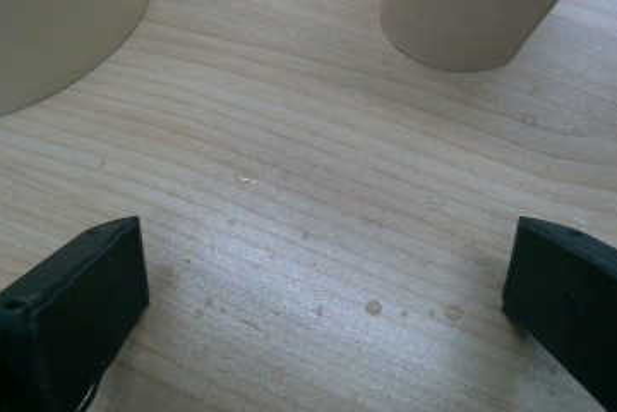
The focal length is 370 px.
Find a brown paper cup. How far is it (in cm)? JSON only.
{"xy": [458, 35], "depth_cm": 11.9}
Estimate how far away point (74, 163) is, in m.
0.117
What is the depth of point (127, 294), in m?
0.076
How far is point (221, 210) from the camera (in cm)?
11.0
